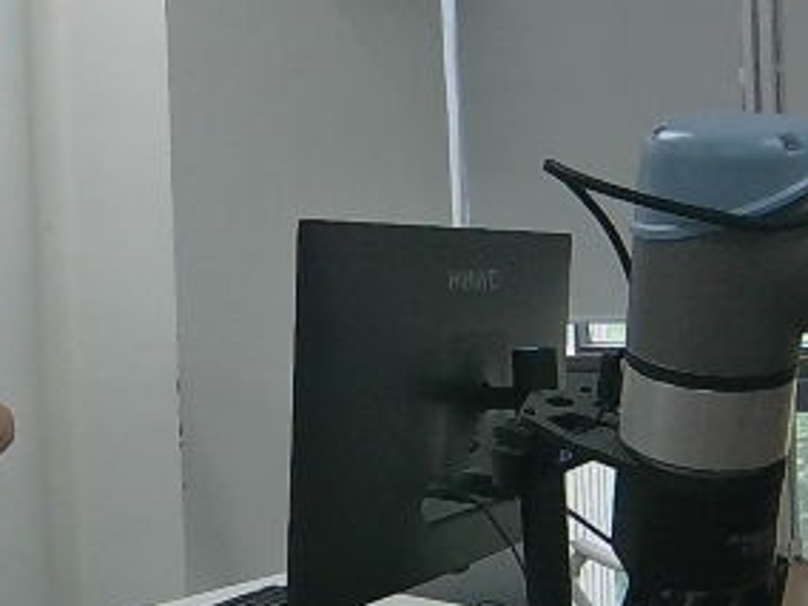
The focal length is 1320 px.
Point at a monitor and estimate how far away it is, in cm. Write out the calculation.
Pixel: (416, 317)
Opposite edges: (423, 585), (434, 227)
Span in the image = √((434 − 423)² + (585 − 227)²) = 358 px
Actual span ≈ 31.9 cm
Depth = focal length × actual span ÷ span in the image = 1320 × 31.9 ÷ 358 = 117.6 cm
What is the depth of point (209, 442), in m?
2.524
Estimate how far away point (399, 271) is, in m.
1.117
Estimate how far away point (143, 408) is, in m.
2.536
